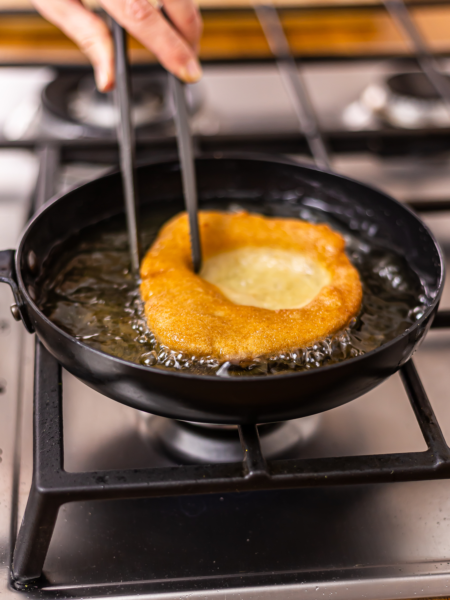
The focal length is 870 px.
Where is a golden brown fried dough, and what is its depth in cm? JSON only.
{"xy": [228, 321], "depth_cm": 45.3}
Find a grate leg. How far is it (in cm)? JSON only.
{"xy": [34, 536], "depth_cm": 40.8}
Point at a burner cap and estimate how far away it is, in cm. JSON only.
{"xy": [226, 438], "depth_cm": 48.1}
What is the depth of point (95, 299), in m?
0.485
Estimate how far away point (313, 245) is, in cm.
51.9
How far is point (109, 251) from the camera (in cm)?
52.2
